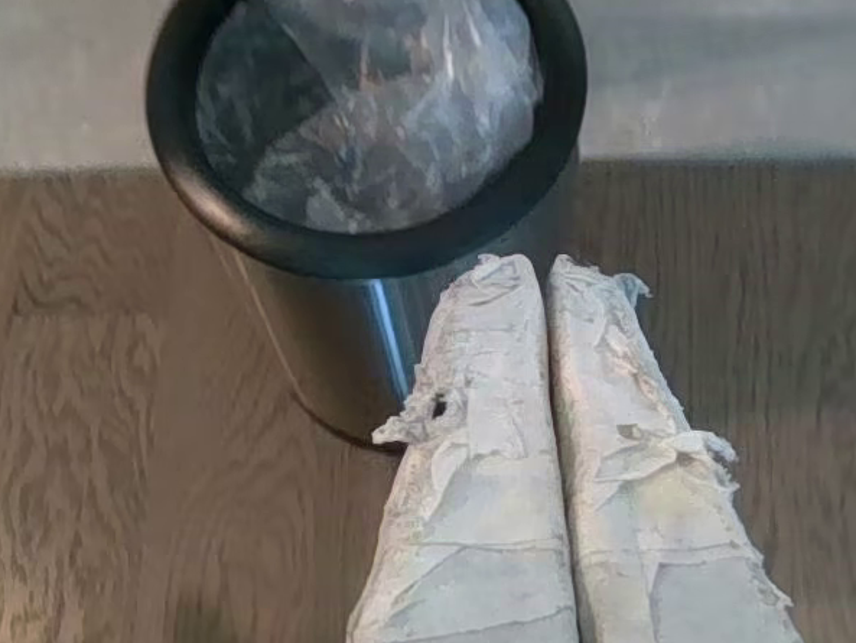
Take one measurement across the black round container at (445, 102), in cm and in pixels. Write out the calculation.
True size ≈ 19.3 cm
Endpoints: (220, 238), (576, 24)
Size in pixels = sqrt((576 - 220)^2 + (238 - 24)^2) = 415 px
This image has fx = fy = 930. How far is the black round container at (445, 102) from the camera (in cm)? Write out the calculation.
Depth = focal length * true size / size in pixels = 930 * 19.3 / 415 = 43.3 cm
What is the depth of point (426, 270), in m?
0.406
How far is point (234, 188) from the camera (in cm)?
43.7
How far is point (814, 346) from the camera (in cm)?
73.7
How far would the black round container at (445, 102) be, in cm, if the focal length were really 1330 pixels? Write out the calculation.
Depth = focal length * true size / size in pixels = 1330 * 19.3 / 415 = 61.9 cm
